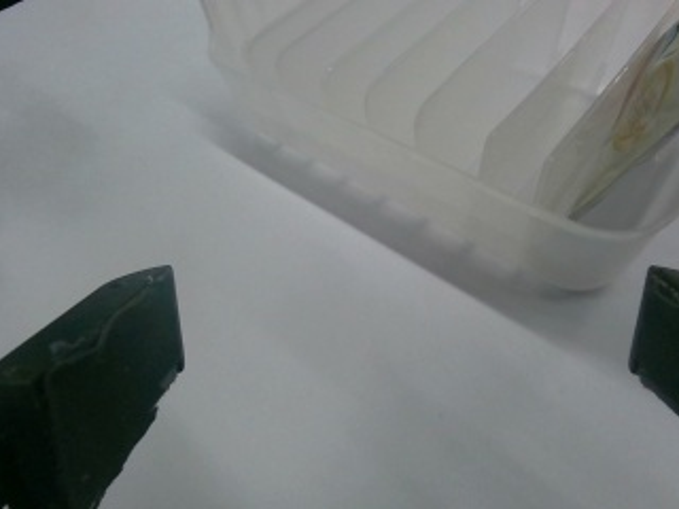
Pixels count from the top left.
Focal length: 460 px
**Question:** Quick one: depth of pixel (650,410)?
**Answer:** It's roughly 15.6cm from the lens.

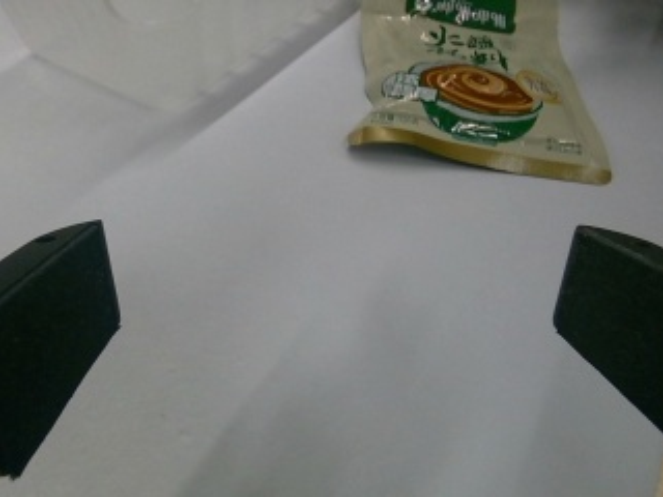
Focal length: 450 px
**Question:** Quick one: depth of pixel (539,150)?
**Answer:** It's roughly 22.1cm from the lens.

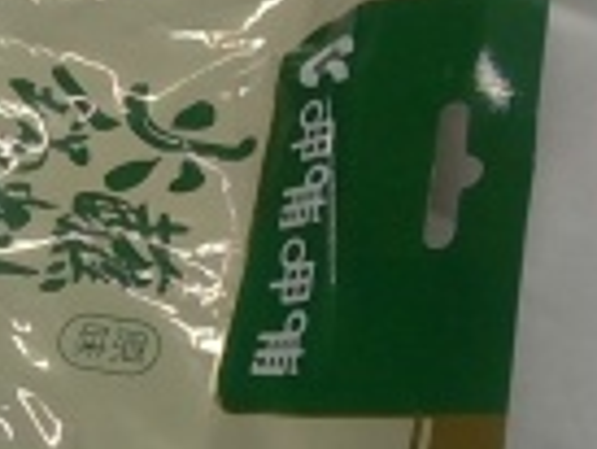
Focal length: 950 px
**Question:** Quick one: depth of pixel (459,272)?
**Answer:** It's roughly 13.0cm from the lens.

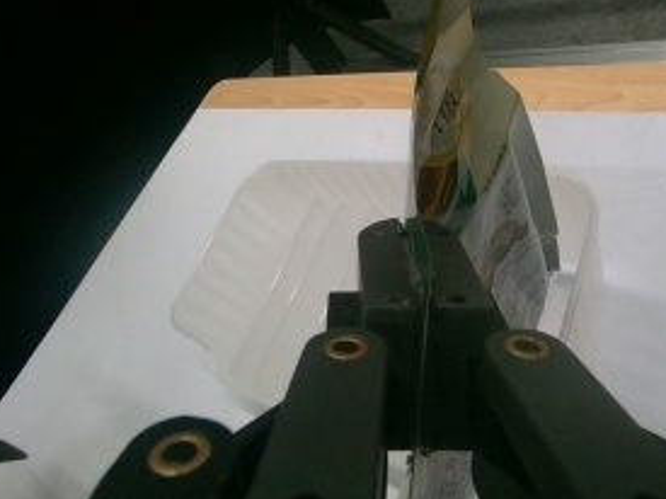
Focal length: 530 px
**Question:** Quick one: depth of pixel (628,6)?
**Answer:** It's roughly 124.8cm from the lens.

